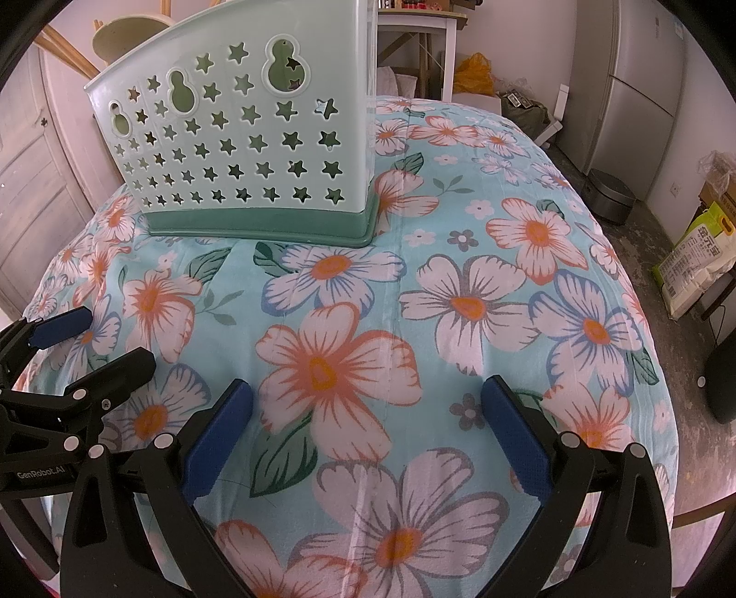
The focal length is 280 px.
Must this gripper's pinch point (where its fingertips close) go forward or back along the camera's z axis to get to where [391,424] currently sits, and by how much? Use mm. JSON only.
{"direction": "back", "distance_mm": 29}

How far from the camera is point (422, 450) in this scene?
0.306 ft

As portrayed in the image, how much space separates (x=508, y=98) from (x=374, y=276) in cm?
195.4

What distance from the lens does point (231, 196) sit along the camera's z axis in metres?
0.150

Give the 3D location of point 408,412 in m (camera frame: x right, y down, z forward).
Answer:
(0.017, 0.042, 0.103)

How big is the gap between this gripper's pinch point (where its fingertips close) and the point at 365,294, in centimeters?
4.3

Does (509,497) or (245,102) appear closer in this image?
(509,497)

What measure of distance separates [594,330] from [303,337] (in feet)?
0.489

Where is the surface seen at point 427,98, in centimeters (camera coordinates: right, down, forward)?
(36.0, -117.9, 126.9)

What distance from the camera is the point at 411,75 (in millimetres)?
1161

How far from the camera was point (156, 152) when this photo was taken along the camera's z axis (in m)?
0.121

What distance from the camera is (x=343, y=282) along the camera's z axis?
14.3 centimetres

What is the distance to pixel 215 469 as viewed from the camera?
6.9 centimetres

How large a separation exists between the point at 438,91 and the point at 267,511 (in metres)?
1.860

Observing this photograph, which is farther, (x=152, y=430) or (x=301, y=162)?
(x=301, y=162)

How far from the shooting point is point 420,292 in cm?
13.7

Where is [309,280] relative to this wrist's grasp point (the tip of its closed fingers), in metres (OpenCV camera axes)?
(-0.029, -0.049, 0.015)

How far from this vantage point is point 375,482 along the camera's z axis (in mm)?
86

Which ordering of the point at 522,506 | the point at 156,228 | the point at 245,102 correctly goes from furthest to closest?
the point at 156,228
the point at 245,102
the point at 522,506

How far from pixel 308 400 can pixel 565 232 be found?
190 mm

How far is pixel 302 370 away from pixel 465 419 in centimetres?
7.0

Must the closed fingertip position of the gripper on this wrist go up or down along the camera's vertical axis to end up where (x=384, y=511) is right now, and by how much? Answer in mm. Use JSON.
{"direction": "down", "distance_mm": 36}

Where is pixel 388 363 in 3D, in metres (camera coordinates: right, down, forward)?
(0.010, 0.024, 0.116)

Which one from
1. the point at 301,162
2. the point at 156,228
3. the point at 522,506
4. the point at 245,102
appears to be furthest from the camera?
the point at 156,228

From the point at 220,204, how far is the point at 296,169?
2.44 inches

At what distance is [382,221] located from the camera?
0.175 metres

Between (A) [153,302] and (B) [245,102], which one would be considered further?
(A) [153,302]
